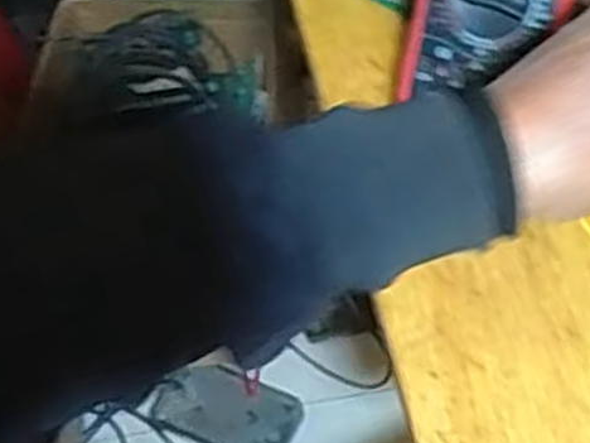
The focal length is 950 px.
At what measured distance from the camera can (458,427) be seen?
1.520 feet

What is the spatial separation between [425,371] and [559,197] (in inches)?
5.81

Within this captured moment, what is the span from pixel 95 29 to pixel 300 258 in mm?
864

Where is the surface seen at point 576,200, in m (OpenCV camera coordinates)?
(0.111, -0.008, 0.367)

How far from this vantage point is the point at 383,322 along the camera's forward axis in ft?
1.635

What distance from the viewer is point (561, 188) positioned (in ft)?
1.189

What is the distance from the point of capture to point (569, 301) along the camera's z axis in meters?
0.486

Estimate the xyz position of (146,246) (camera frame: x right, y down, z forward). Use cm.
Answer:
(-4.9, 0.8, 33.7)

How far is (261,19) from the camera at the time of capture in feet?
3.665

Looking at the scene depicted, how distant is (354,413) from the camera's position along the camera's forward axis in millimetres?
1044

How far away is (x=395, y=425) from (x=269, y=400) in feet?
0.461

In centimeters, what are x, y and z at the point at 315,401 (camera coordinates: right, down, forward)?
(2.4, 19.7, 106.0)

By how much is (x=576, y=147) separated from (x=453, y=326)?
0.517 feet

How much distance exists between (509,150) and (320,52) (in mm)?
265

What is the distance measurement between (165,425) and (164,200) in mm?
766

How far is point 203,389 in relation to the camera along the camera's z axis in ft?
3.541

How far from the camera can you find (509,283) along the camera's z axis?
0.497m

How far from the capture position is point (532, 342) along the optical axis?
0.479 metres
